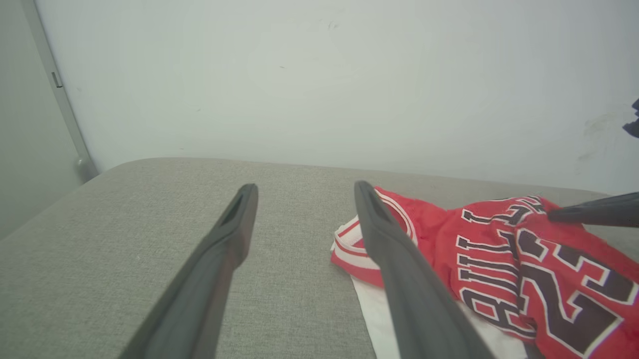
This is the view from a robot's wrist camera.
Query: Give a pixel on the garment, and its distance along the optical axis in m. Write "n/a" for anything that's not in the picture.
Result: (524,260), 0.206 meters
Query: What is the true 3D distance from the point at (111,59) to the point at (106,53)?
Result: Around 0.016 meters.
Query: I'd like the distance from the camera to the point at (574,171).
Result: Around 0.682 meters.
